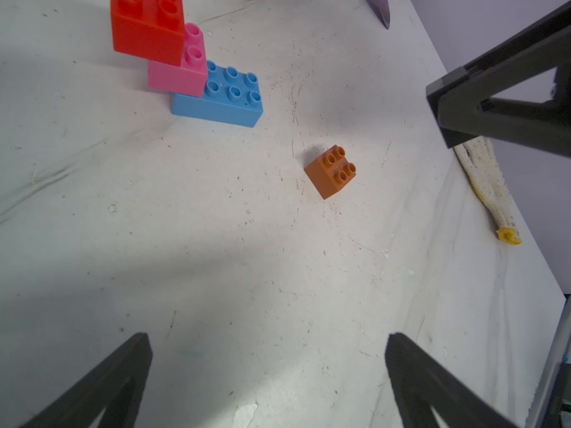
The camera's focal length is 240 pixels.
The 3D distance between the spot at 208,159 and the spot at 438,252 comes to 10.6 inches.
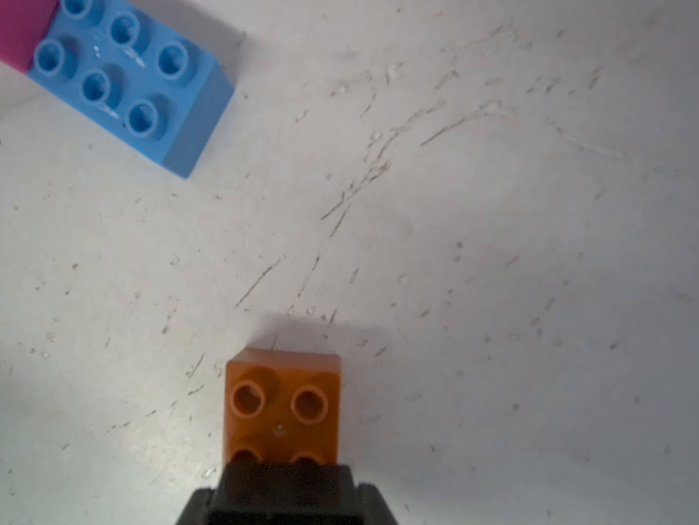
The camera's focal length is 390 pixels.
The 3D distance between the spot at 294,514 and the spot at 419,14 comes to 5.1 inches.
